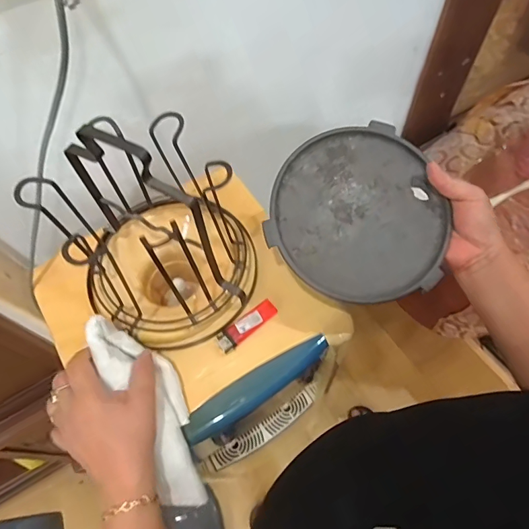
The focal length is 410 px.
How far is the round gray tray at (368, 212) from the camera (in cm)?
42.4
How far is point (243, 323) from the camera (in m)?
0.451
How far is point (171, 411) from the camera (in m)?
0.387
